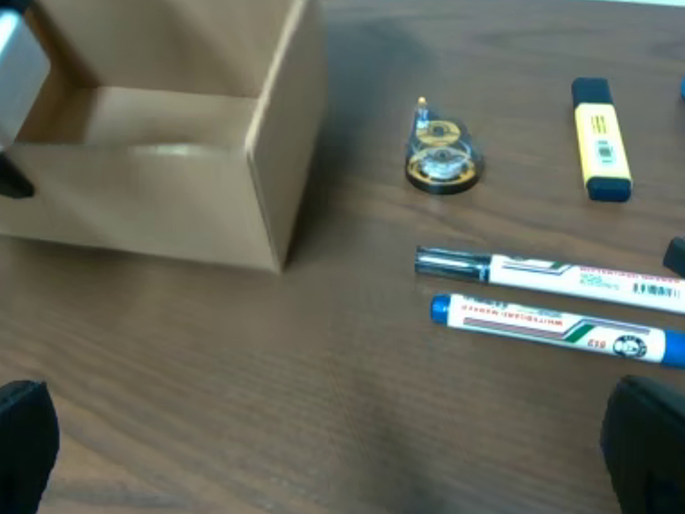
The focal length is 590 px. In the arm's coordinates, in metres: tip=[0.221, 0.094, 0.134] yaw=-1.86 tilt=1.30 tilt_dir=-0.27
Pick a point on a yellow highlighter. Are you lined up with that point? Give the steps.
Yellow highlighter: pixel (599, 130)
Spot straight below the gripper: below the picture
Error right in the picture ≈ 0.162 m
Error up in the picture ≈ 0.263 m
Picture right, in the arm's axes = (cos(yaw), sin(yaw)) = (cos(-1.86), sin(-1.86)) = (-0.285, -0.958)
Picture up, in the arm's axes = (-sin(yaw), cos(yaw)) = (0.958, -0.285)
Move = error right × picture right + error up × picture up = 0.162 × (-0.285, -0.958) + 0.263 × (0.958, -0.285) = (0.206, -0.230) m
Target = tip + move = (0.221, 0.094) + (0.206, -0.230) = (0.427, -0.136) m
Length of the move = √(0.206² + (-0.230)²) = 0.309 m
Lined up (within 0.02 m)? 0.309 ≥ 0.02, so no
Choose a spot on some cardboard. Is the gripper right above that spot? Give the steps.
Cardboard: pixel (150, 186)
Spot straight below the gripper: below the picture
Error right in the picture ≈ -0.084 m
Error up in the picture ≈ 0.156 m
Picture right, in the arm's axes = (cos(yaw), sin(yaw)) = (cos(-1.86), sin(-1.86)) = (-0.285, -0.958)
Picture up, in the arm's axes = (-sin(yaw), cos(yaw)) = (0.958, -0.285)
Move = error right × picture right + error up × picture up = -0.084 × (-0.285, -0.958) + 0.156 × (0.958, -0.285) = (0.173, 0.036) m
Target = tip + move = (0.221, 0.094) + (0.173, 0.036) = (0.394, 0.130) m
Length of the move = √(0.173² + 0.036²) = 0.177 m
Lined up (within 0.02 m)? 0.177 ≥ 0.02, so no
